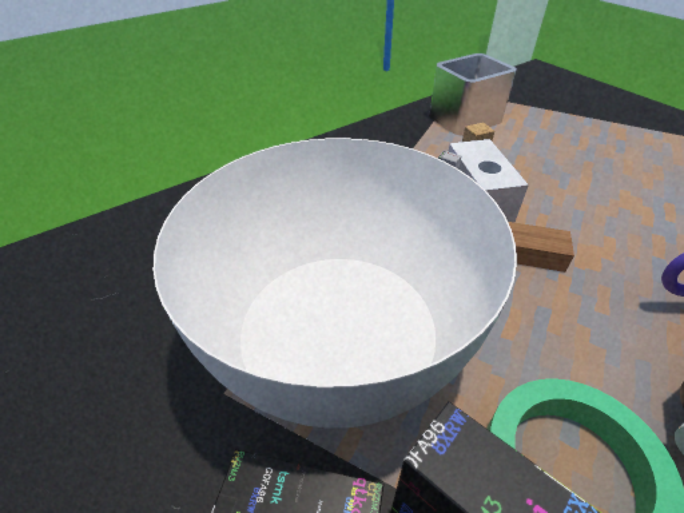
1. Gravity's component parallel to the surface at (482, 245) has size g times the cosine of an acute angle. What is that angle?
8 deg
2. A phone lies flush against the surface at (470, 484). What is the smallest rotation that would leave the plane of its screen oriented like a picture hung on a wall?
90 deg
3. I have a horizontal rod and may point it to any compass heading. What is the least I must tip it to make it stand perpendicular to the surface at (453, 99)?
0 deg
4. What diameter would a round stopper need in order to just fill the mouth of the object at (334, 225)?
8.5in
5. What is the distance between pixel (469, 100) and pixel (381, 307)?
12.7in
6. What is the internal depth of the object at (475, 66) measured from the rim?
2.5in
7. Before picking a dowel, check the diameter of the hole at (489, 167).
0.9in
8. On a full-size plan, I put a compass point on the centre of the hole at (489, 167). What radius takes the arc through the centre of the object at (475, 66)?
8.1in
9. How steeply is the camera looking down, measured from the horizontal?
45 deg
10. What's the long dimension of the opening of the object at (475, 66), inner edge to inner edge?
2.8in
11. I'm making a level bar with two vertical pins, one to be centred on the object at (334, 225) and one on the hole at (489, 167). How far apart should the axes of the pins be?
8.5in
